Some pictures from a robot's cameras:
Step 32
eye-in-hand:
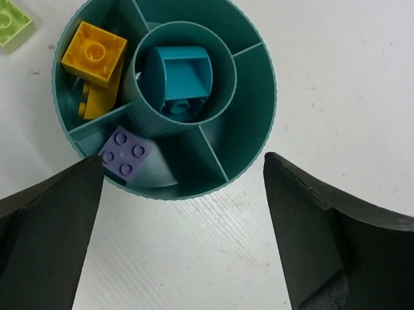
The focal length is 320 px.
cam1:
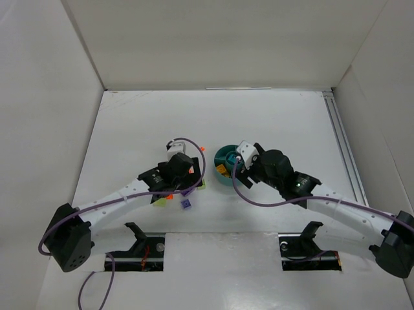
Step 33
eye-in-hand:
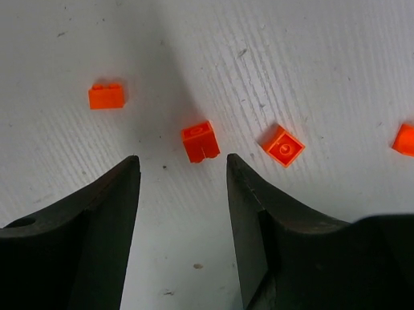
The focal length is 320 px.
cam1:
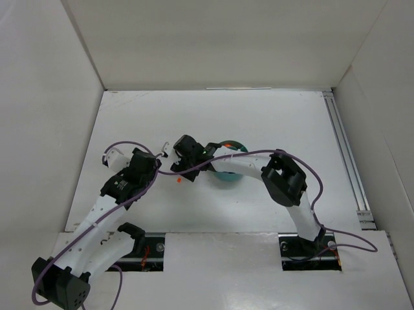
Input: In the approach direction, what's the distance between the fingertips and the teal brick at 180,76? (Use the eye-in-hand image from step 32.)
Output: 6.4 centimeters
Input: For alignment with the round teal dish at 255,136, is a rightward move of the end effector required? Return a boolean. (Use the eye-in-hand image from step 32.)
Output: true
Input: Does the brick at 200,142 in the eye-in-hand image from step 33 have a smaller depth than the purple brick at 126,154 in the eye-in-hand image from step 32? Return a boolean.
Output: true
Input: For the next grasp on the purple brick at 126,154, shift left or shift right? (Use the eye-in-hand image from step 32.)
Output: left
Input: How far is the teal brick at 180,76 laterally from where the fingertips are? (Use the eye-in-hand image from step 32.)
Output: left by 0.3 centimeters
